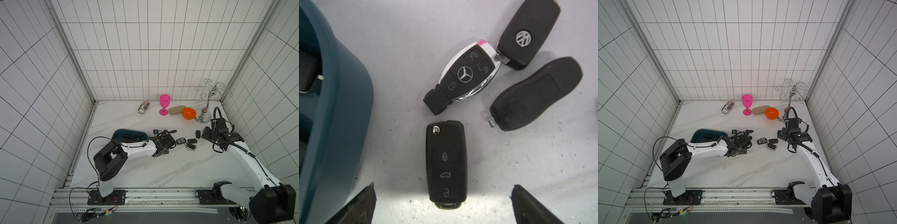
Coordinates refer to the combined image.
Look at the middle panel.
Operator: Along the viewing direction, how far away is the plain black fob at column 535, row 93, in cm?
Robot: 10.9 centimetres
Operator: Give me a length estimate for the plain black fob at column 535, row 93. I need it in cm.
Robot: 7.8 centimetres
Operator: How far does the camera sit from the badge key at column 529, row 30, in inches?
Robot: 4.5 inches
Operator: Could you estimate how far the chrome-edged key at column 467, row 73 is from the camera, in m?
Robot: 0.114 metres
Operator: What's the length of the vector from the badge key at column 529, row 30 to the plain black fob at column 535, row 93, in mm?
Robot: 49 millimetres
